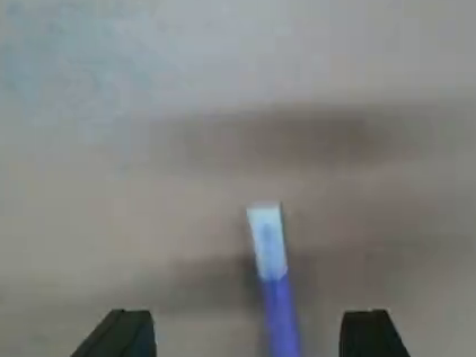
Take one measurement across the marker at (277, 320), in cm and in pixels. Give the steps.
Real size ≈ 1.6 cm
Opposite edges: (266, 322), (295, 317)
Size in the image = √((295 - 266)² + (322 - 317)²) = 29 px
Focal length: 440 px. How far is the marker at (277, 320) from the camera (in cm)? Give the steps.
Distance from the camera = focal length × real size / size in the image = 440 × 1.6 / 29 = 24.3 cm
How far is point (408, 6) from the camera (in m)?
0.203
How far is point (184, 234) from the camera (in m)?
0.229
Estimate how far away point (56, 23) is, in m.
0.205
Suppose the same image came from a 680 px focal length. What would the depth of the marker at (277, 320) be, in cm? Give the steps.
Distance from the camera = focal length × real size / size in the image = 680 × 1.6 / 29 = 37.5 cm
